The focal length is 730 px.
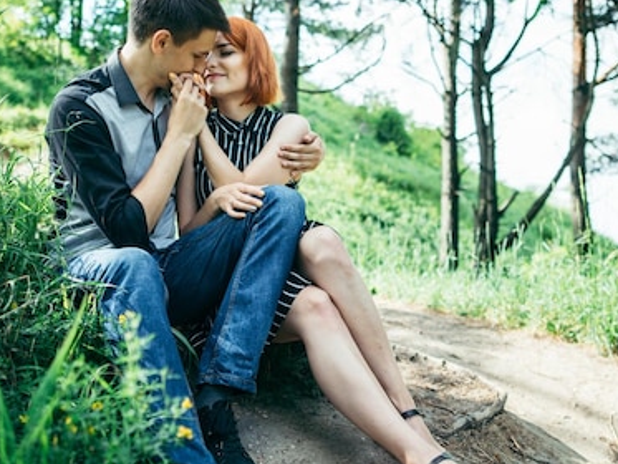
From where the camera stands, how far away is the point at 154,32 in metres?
2.52

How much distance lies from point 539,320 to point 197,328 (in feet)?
9.88

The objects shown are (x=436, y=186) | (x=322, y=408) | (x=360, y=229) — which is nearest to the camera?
(x=322, y=408)

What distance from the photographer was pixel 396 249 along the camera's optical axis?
23.8ft

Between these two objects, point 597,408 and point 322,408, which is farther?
point 597,408

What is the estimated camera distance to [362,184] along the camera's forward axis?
12370 millimetres

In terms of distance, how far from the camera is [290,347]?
2933 millimetres

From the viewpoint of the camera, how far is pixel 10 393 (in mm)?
1720

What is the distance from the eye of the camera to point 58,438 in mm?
1502

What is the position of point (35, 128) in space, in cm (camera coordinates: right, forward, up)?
(-331, 892, 125)

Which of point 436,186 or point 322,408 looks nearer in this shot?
point 322,408

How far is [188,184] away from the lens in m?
2.74

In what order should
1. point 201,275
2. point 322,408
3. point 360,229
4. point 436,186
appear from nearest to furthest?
point 201,275 → point 322,408 → point 360,229 → point 436,186

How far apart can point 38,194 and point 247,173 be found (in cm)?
77

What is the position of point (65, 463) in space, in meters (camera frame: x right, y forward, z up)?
(-0.47, 1.44, -0.45)

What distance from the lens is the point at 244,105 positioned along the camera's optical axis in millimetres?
2934

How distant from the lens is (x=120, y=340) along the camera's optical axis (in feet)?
6.44

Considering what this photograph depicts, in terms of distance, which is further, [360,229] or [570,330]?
[360,229]

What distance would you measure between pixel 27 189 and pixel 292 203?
0.82 metres

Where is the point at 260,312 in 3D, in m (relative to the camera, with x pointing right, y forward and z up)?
(-0.15, 2.26, -0.25)

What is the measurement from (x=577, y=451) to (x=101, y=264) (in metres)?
2.45

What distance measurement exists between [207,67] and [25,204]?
98 cm

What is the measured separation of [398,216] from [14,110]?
581 centimetres
